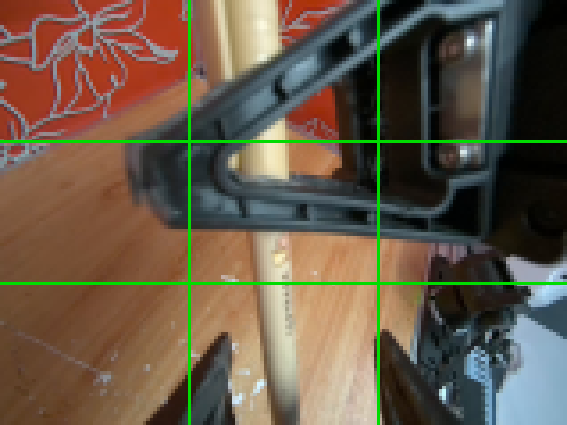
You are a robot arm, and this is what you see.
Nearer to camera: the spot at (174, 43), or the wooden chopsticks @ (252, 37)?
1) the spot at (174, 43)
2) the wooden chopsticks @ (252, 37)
2)

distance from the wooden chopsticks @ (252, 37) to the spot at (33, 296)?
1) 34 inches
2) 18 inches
2)

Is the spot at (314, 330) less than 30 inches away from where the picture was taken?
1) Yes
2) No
1)

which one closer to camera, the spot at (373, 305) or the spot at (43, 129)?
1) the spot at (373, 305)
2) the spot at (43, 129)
1)

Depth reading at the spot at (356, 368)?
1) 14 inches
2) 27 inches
1)

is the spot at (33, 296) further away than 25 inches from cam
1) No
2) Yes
1)

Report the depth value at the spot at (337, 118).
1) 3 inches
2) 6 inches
1)

